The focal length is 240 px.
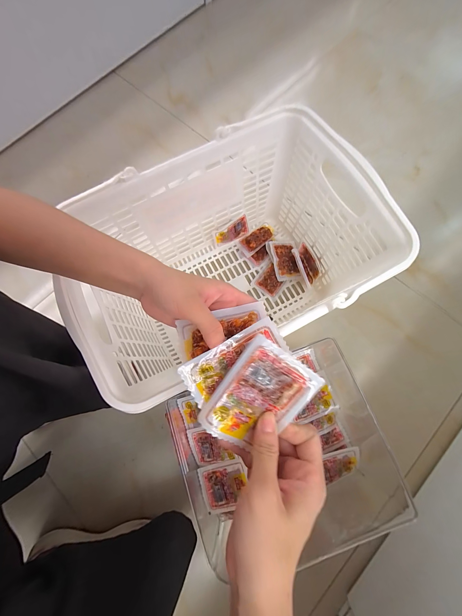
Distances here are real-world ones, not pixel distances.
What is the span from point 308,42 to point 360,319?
88.7 centimetres

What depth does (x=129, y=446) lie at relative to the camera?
1.532 ft

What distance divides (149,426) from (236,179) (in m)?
0.504

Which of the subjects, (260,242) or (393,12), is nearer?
(260,242)

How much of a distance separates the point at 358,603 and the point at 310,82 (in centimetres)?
123.7

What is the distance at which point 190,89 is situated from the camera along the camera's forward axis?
0.689 m

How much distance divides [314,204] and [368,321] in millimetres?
268

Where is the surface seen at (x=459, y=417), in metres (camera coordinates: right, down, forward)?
(0.437, 0.209, 0.452)

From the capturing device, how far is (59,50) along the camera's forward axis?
62.6 centimetres

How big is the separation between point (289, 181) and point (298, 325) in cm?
32.5

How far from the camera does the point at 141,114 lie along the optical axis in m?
0.655

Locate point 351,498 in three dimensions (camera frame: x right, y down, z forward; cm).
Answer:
(19.7, 31.2, 38.9)

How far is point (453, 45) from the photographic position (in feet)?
2.299

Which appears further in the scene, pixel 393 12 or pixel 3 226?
pixel 393 12

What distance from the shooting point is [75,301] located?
11.82 inches

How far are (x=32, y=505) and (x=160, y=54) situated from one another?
1182 mm

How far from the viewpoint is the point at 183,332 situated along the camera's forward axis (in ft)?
0.787

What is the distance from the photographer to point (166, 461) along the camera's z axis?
457 millimetres

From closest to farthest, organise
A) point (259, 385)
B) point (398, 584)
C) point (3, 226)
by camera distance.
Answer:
1. point (259, 385)
2. point (3, 226)
3. point (398, 584)

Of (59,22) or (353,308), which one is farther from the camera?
(59,22)

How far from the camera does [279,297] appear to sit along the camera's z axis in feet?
1.709

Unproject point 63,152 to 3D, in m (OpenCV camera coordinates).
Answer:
(-0.468, -0.434, 0.661)

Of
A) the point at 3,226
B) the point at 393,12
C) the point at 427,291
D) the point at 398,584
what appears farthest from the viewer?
the point at 393,12
